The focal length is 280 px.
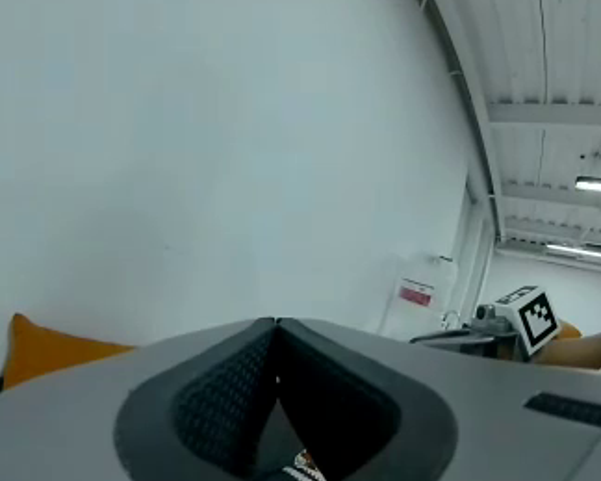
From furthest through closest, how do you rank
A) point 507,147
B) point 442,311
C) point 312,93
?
point 507,147
point 442,311
point 312,93

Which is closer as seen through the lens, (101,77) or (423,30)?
(101,77)

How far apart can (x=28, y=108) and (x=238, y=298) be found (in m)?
0.603

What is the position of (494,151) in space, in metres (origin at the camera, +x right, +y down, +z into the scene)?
(1.802, -0.742, 2.239)

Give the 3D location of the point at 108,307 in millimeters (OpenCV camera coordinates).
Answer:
(-356, 140, 467)

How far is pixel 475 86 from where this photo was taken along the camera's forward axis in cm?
154.9

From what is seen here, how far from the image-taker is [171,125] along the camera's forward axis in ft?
1.578

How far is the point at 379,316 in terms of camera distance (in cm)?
137.7

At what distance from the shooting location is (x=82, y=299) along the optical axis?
427mm

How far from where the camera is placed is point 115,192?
43.4cm

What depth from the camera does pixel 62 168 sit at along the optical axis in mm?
354

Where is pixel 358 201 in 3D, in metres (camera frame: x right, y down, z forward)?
(0.220, -0.142, 1.037)

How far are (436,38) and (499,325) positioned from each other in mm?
1763

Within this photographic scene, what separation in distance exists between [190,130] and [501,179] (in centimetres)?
374.7

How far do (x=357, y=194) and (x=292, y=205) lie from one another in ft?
1.084

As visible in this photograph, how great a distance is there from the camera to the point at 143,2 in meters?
0.357

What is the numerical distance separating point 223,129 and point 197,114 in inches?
2.87

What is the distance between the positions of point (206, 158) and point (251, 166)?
0.128 meters

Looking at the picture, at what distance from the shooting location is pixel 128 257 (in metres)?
0.480

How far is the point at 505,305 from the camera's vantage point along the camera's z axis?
32.8 centimetres

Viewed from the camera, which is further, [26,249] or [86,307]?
[86,307]

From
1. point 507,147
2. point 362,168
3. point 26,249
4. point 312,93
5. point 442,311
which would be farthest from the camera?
point 507,147

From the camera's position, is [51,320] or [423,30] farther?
[423,30]
